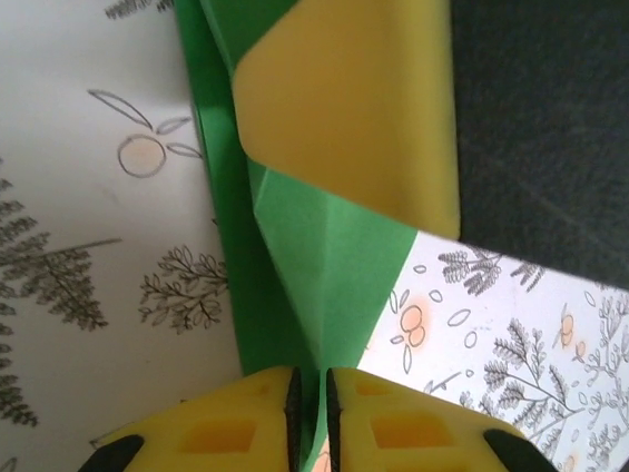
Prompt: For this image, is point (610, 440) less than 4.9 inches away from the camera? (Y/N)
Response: N

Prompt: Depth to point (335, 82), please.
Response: about 2.1 inches

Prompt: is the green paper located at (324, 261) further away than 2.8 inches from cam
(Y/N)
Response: Y

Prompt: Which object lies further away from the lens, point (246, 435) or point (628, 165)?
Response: point (246, 435)

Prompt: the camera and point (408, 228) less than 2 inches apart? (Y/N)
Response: N

